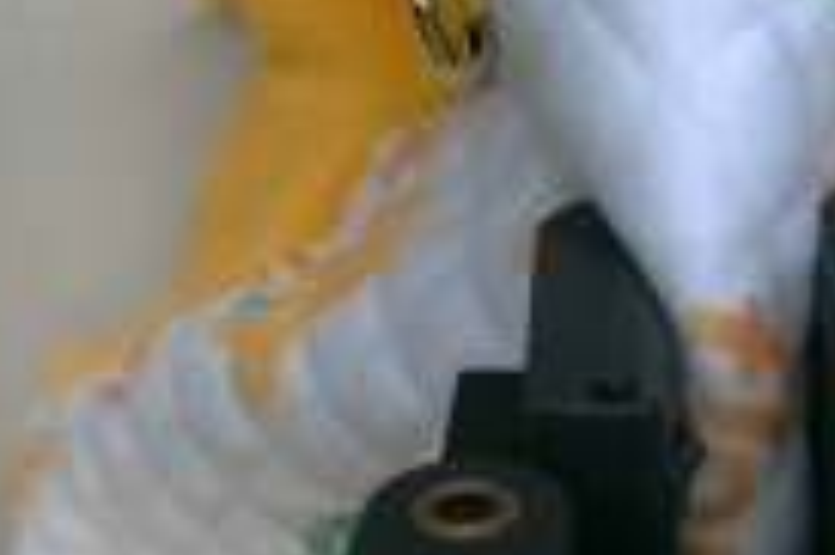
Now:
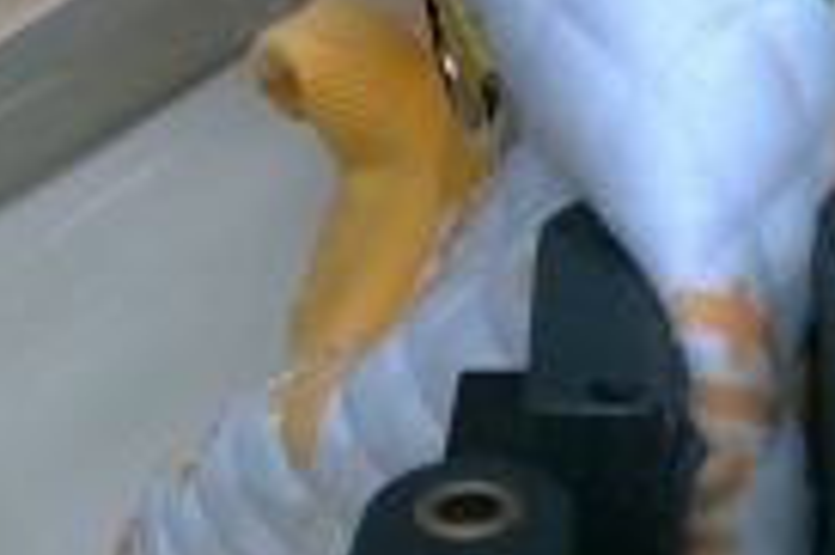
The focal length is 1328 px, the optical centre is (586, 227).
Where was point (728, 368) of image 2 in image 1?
moved
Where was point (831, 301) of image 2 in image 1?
on the gripper
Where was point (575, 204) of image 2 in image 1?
moved
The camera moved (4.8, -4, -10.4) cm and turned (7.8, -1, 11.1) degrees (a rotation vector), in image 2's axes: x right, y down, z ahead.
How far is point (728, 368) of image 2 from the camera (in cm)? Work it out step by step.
In image 1: it moved, so can't triangulate
Estimated depth ~ 9.1 cm
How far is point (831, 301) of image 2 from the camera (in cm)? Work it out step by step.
In image 1: it moves with the camera, so can't triangulate
Estimated depth ~ 9.3 cm
